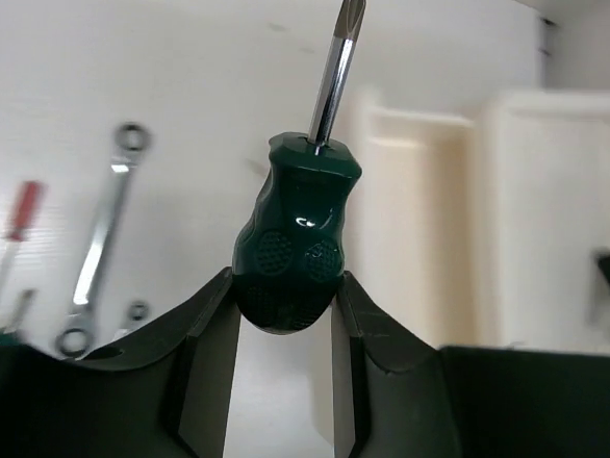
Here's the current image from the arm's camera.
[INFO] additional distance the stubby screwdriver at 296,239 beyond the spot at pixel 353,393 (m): 0.049
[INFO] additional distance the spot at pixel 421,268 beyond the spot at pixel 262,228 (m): 0.231
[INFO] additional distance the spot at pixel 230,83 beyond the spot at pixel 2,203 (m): 0.099
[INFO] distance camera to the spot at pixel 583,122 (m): 0.337
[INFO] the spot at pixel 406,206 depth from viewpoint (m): 0.358
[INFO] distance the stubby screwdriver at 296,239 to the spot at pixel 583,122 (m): 0.329
